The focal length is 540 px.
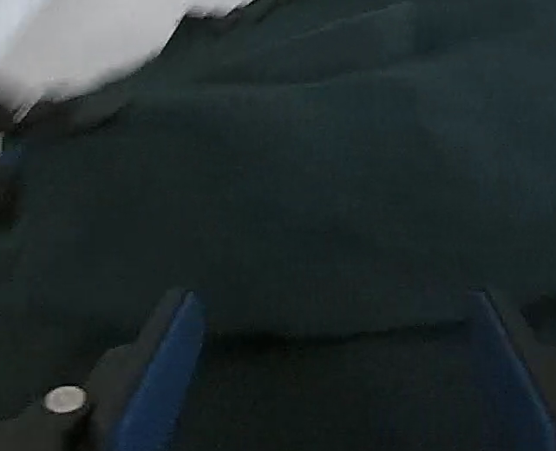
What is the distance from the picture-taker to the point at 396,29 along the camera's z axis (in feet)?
0.889

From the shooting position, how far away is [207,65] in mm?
372

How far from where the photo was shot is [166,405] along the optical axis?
96 millimetres

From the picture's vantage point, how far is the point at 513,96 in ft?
0.660

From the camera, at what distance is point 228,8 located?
0.459m

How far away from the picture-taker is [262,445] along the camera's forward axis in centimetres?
18.0

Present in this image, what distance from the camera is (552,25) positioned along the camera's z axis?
21.7cm

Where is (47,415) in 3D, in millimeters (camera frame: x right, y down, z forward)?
(-38, 32, 79)

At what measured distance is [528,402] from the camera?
0.258 ft

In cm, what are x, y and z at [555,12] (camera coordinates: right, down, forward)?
(13.6, -10.3, 22.3)

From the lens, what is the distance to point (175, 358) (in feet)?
0.339

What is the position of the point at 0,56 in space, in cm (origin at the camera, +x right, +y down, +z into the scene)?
(-59.3, -33.1, 97.8)
